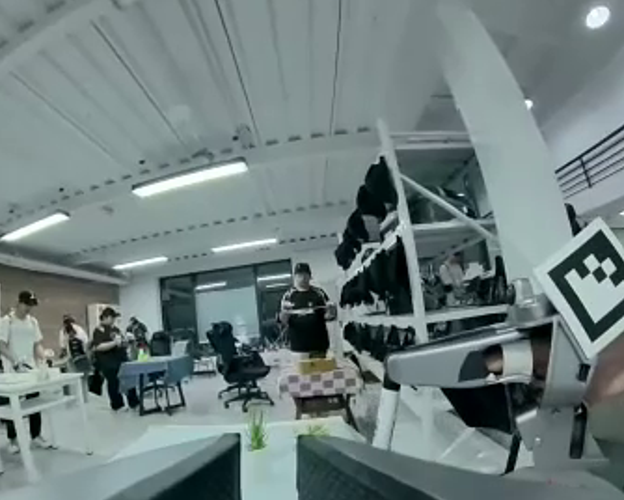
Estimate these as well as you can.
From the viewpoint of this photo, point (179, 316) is 413 cm away.
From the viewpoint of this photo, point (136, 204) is 329 cm away.
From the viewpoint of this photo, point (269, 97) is 228 cm away.
